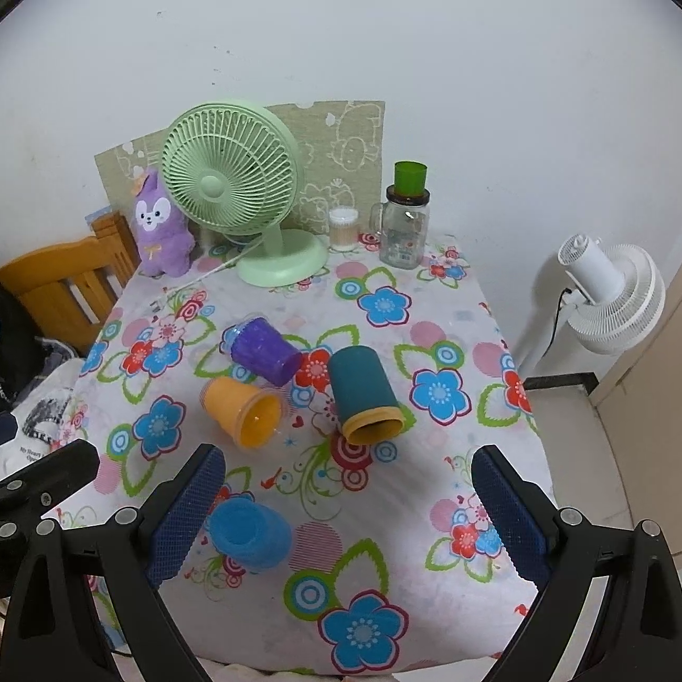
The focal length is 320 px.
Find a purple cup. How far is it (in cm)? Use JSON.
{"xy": [258, 347], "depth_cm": 38.0}
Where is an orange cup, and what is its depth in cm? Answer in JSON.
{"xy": [240, 413], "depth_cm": 31.3}
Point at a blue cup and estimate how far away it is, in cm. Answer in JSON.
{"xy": [246, 531], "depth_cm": 22.9}
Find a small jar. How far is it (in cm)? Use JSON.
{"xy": [342, 219], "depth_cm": 54.9}
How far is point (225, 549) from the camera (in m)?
0.22
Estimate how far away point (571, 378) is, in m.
1.20
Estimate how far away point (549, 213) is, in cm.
60.2
